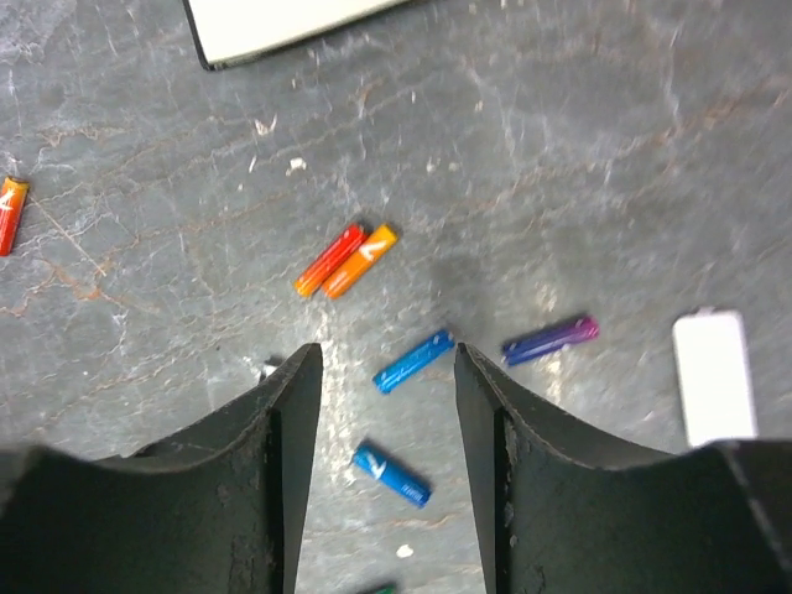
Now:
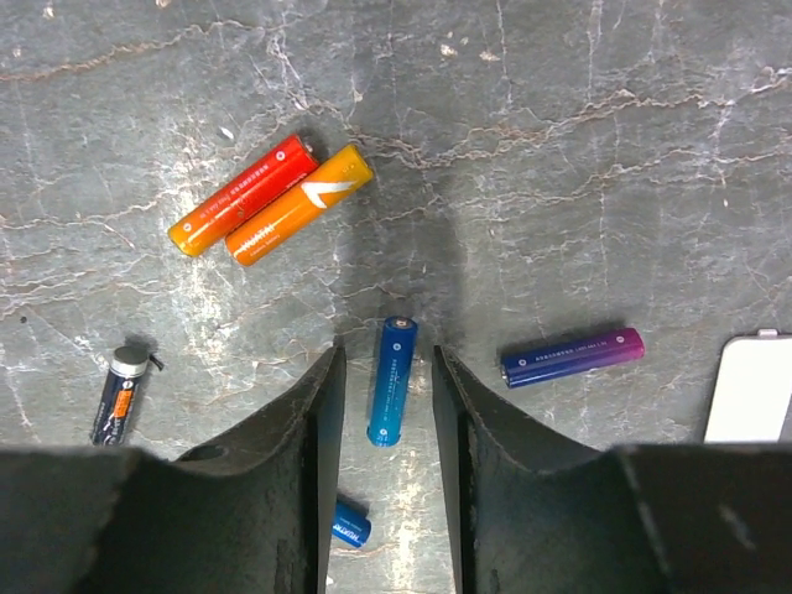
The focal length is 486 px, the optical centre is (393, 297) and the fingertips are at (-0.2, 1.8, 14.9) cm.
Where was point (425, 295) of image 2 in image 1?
[442, 309]
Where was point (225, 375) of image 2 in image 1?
[325, 377]
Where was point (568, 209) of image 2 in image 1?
[522, 242]
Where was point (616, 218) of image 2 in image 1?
[557, 243]
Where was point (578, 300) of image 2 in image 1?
[547, 301]
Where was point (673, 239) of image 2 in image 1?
[602, 252]
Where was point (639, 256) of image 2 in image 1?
[581, 267]
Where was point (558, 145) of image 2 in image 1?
[506, 205]
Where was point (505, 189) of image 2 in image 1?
[479, 236]
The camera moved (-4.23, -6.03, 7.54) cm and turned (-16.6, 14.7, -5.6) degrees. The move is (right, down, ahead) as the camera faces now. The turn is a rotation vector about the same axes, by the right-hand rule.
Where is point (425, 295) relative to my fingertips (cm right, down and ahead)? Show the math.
In image 1: (442, 309)
Lens distortion: small
Without the rotation = (442, 309) rotated by (16.6, -14.7, 5.6) degrees = (321, 163)
Shift in y = 163 − 295 = -132 px
Pixels from centre = 163 − 297 = -134 px
Depth = (focal length × move down − pixels from centre × move ahead) / shift = (486 × (-6.03) − (-134) × 7.54) / (-132) = (-2930.58 − (-1010.36)) / (-132) = -1920.22 / (-132) = 14.5 cm
Right of the camera = (x − centre x) × depth / focal length = (425 − 393) × 14.5 / 486 = 1.0 cm
Down from the camera = (y − centre y) × depth / focal length = (295 − 297) × 14.5 / 486 = -0.1 cm
Offset = (right, down, depth) − fingertips = (1.0, -0.1, 14.5) − (-0.2, 1.8, 14.9) = (1.2, -1.9, -0.4) cm
Would the fingertips close on that exact spot? maybe
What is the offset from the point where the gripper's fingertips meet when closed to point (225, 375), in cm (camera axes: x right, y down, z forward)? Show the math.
In image 1: (325, 377)
Lens distortion: small
Without the rotation = (325, 377) rotated by (16.6, -14.7, 5.6) degrees = (189, 221)
Shift in y = 221 − 375 = -154 px
Pixels from centre = 221 − 297 = -76 px
Depth = (focal length × move down − pixels from centre × move ahead) / shift = (486 × (-6.03) − (-76) × 7.54) / (-154) = (-2930.58 − (-573.04)) / (-154) = -2357.54 / (-154) = 15.3 cm
Right of the camera = (x − centre x) × depth / focal length = (225 − 393) × 15.3 / 486 = -5.3 cm
Down from the camera = (y − centre y) × depth / focal length = (375 − 297) × 15.3 / 486 = 2.5 cm
Offset = (right, down, depth) − fingertips = (-5.3, 2.5, 15.3) − (-0.2, 1.8, 14.9) = (-5.1, 0.7, 0.4) cm
Would the fingertips close on that exact spot? no
